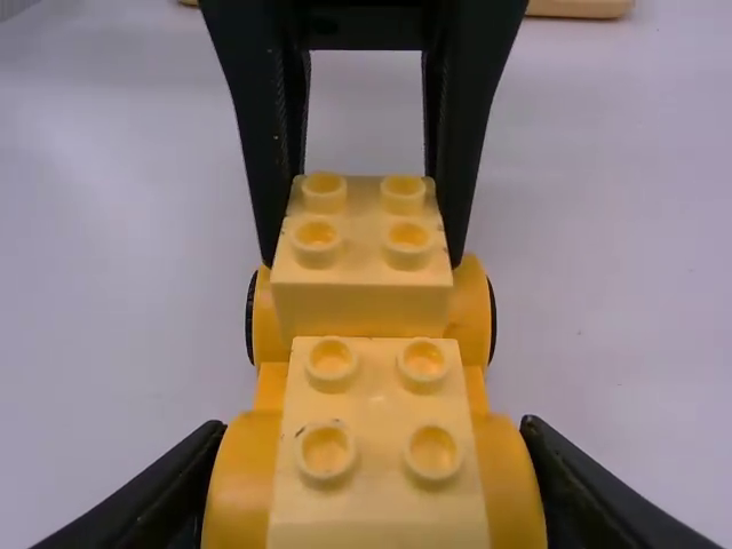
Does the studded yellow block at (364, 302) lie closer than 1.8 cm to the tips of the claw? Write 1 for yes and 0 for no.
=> 0
